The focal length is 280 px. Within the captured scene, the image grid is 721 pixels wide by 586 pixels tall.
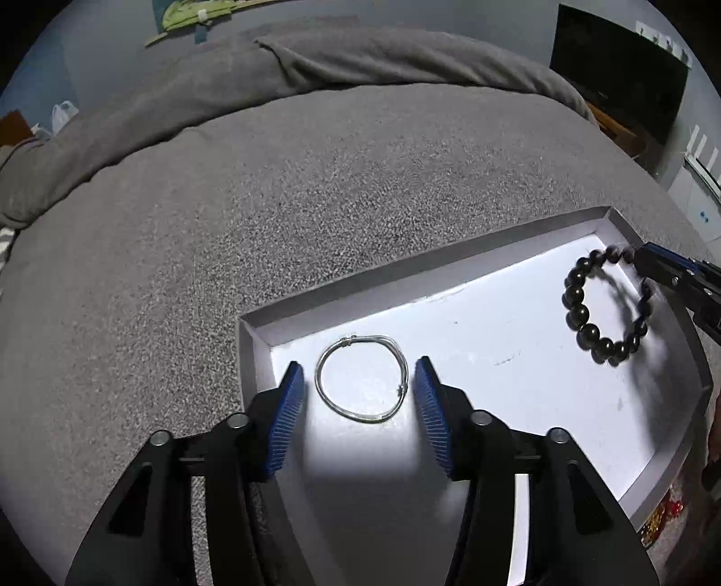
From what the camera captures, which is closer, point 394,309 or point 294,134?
point 394,309

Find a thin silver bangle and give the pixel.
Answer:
(347, 341)

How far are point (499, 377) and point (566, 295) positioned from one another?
7.7cm

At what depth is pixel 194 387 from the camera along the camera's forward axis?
13.8 cm

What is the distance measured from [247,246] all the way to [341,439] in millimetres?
147

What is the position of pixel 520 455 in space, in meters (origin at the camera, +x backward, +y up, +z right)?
(-0.061, -0.046, 0.047)

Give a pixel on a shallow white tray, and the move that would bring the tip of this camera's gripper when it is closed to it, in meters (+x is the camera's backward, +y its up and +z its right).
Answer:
(406, 275), offset (-0.009, 0.046, 0.024)

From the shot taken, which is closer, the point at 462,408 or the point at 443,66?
the point at 462,408

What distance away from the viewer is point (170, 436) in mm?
63

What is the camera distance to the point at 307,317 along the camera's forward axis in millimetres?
137

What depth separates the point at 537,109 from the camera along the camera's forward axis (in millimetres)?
355

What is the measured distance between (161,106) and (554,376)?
65.6cm

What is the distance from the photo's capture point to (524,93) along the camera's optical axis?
15.94 inches

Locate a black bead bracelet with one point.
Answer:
(581, 315)

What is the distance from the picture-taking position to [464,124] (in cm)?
29.1

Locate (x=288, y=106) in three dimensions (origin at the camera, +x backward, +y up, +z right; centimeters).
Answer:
(-34.6, 29.8, -11.1)

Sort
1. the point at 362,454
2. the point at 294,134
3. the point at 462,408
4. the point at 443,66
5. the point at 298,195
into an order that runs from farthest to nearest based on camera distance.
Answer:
the point at 443,66
the point at 294,134
the point at 298,195
the point at 362,454
the point at 462,408

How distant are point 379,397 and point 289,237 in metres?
0.126

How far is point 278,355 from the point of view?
0.144 m

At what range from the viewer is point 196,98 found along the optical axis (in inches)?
13.12
